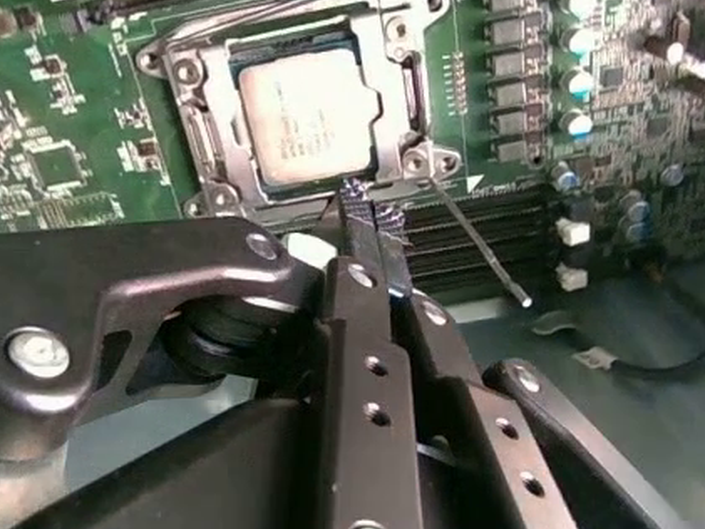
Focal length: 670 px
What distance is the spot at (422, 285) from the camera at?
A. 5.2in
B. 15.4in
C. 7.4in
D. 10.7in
D
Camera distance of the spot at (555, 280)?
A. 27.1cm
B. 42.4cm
A
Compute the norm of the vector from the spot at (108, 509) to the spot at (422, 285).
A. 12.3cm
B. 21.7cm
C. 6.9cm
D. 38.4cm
B
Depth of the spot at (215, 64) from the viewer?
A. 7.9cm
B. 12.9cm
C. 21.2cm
C
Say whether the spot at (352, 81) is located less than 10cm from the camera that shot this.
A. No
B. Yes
A
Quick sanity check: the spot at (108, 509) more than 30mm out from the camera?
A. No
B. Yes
B
